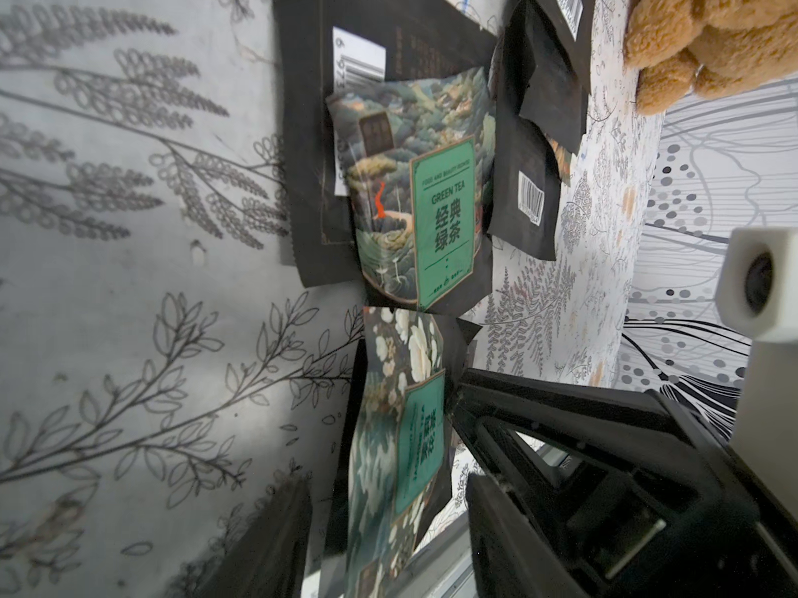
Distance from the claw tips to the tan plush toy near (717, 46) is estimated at 411 mm.
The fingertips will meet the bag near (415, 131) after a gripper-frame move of 9 mm right, 85 mm up and 45 mm forward.
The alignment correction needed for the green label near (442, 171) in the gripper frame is 19 mm right and 74 mm up.
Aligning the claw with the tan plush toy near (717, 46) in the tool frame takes 275 mm right and 139 mm up.
